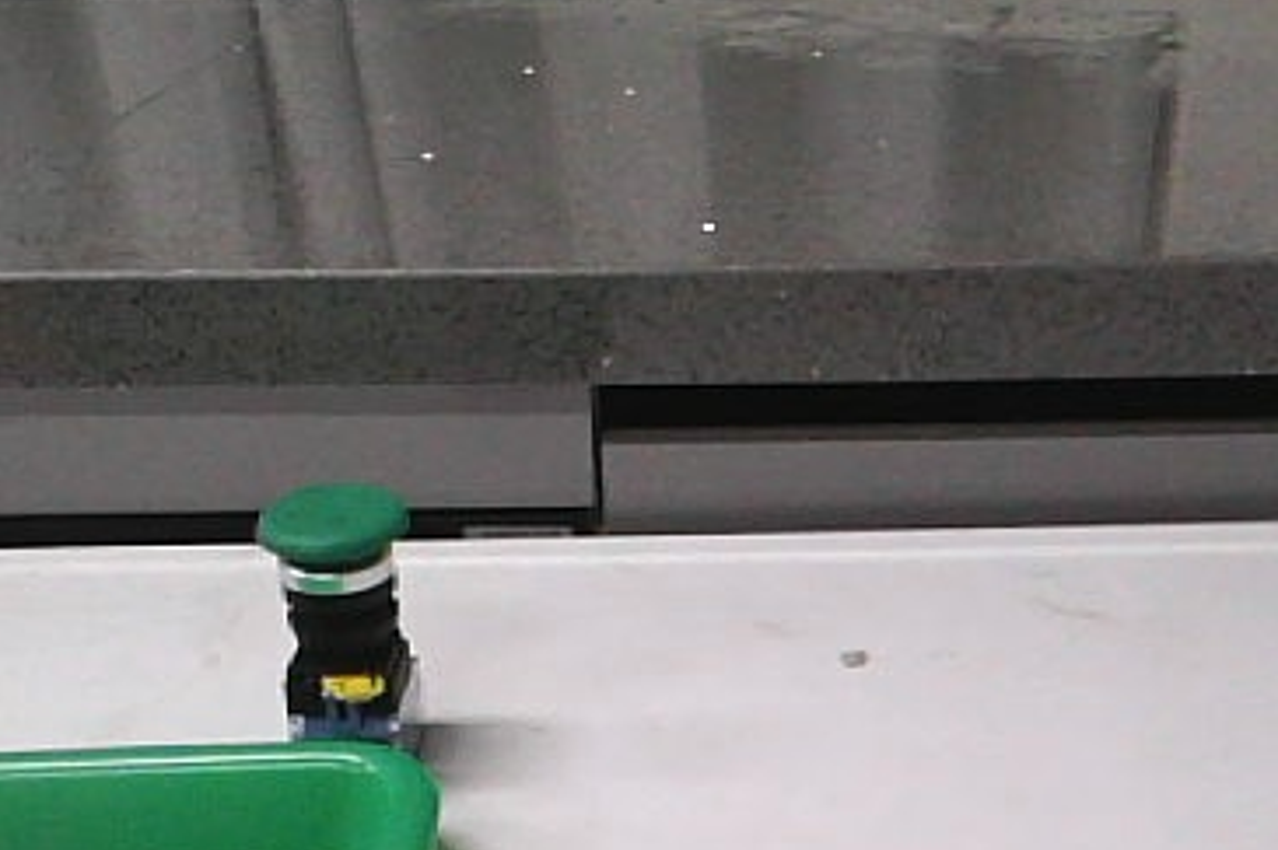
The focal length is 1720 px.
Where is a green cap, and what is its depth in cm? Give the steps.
Position in the image: (341, 526)
Edges: (260, 526), (407, 526)
Apparent span = 407 − 260 = 147 px
Actual span ≈ 3.6 cm
Depth = focal length × actual span / apparent span = 1720 × 3.6 / 147 = 42.1 cm
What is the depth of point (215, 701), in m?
0.506
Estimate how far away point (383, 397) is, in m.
0.582
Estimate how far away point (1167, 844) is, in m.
0.437
